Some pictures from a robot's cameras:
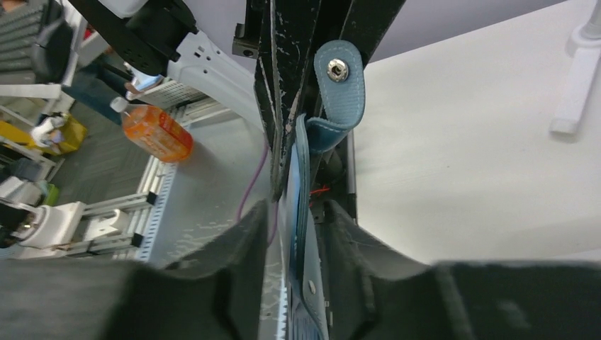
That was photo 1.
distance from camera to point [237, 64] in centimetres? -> ~41.6 centimetres
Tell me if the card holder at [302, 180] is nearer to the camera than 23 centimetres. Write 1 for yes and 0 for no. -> 1
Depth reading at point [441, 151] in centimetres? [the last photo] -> ~50.0 centimetres
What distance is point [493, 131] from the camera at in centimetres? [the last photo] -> ~47.8 centimetres
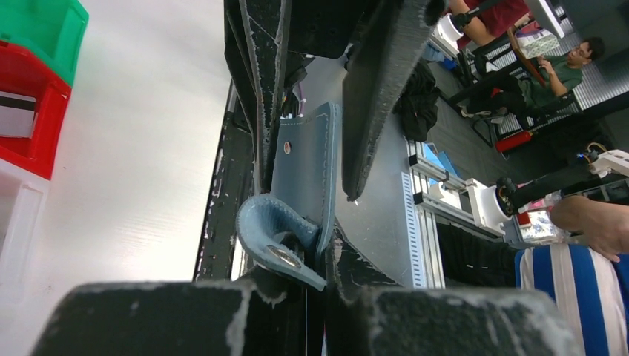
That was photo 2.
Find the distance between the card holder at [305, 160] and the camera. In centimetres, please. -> ~11.7 centimetres
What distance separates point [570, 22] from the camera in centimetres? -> ~362.8 centimetres
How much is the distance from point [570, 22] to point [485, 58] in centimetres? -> ~89.7 centimetres
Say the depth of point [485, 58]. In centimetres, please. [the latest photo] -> ~405.9 centimetres
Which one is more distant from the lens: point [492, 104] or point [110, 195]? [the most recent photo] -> point [492, 104]
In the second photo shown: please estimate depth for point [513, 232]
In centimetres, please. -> ~317.0 centimetres
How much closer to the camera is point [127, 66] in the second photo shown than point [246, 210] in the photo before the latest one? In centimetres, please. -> 14.8 centimetres
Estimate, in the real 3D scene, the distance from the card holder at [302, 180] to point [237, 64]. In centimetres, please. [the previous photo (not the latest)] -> ~34.2 centimetres
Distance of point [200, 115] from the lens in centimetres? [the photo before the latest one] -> ~86.4 centimetres
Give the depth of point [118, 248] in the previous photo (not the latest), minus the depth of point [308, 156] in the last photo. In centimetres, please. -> 58.7 centimetres
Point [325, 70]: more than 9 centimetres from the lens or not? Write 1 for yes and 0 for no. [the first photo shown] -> 1
